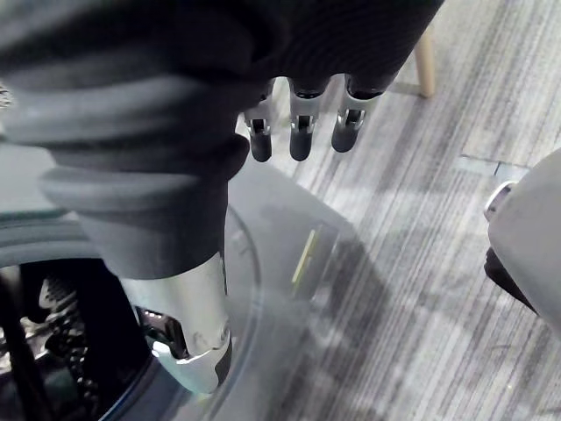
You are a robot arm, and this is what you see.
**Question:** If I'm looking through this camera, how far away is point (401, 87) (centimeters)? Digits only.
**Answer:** 54.5

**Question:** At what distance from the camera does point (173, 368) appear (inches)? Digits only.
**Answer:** 2.7

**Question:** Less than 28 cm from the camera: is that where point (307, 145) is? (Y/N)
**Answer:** Y

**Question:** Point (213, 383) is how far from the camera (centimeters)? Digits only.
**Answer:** 7.6

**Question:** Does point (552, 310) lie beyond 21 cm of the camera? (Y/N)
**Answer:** N

